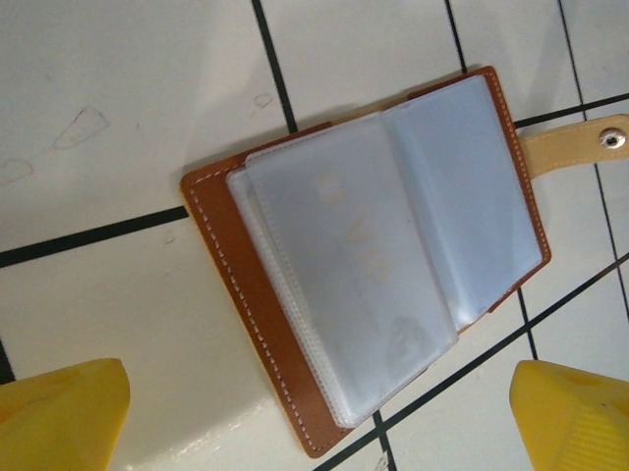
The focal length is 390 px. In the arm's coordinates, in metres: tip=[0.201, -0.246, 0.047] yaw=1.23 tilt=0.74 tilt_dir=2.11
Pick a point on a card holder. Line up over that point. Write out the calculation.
Card holder: at (373, 285)
Going straight down, the gripper lands at: (260, 352)
Error right in the image ≈ 0.041 m
Error up in the image ≈ 0.021 m
Image right, in the arm's axes = (cos(yaw), sin(yaw)) = (cos(1.23), sin(1.23)) = (0.334, 0.942)
Image up, in the arm's axes = (-sin(yaw), cos(yaw)) = (-0.942, 0.334)
Move = error right × image right + error up × image up = 0.041 × (0.334, 0.942) + 0.021 × (-0.942, 0.334) = (-0.006, 0.046) m
New position = tip + move = (0.201, -0.246) + (-0.006, 0.046) = (0.195, -0.200) m
Distance to move = √((-0.006)² + 0.046²) = 0.046 m
Lined up already (within 0.02 m)? 0.046 ≥ 0.02, so no
